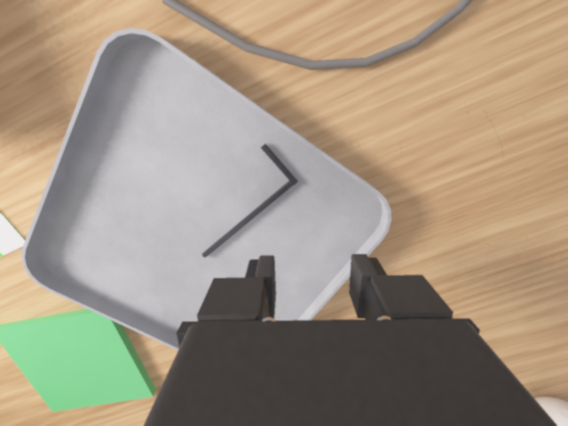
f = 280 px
depth reading for the tray at <183, 192>	172mm
Euclidean pixel <174, 185>–the tile at <76, 359>	168mm
camera-to-tile at <76, 359> distance	218mm
nearest pick (the hex key at <261, 206>, pixel <348, 63>)	pixel <348, 63>
pixel <262, 216> camera range	178mm
